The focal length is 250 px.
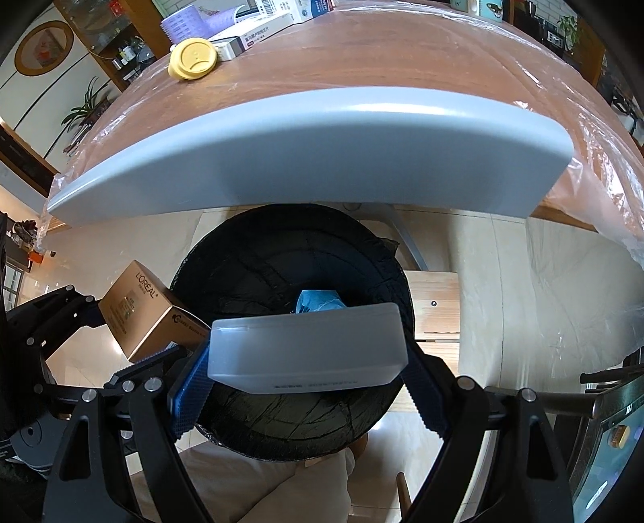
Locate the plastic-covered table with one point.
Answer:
(362, 52)

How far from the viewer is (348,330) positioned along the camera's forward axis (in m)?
0.09

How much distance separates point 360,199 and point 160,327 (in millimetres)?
121

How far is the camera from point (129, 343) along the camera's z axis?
0.11 m

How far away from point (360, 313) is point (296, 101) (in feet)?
0.24

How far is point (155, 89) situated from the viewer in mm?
167

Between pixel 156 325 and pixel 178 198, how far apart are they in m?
0.07

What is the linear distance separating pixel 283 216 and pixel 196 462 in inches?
14.99

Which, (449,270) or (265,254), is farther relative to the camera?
(449,270)

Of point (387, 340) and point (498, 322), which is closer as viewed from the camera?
point (387, 340)

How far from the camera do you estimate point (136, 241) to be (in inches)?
45.16

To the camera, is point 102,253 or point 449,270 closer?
point 449,270

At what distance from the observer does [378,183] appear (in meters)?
0.07

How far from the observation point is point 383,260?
199 mm

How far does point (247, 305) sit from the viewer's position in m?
0.32

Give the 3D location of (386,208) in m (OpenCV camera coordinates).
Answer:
(0.258, -0.213, 0.794)

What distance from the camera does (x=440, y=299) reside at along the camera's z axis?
0.39 m

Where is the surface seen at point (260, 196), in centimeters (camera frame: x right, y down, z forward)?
(-1.7, -2.6, 8.3)
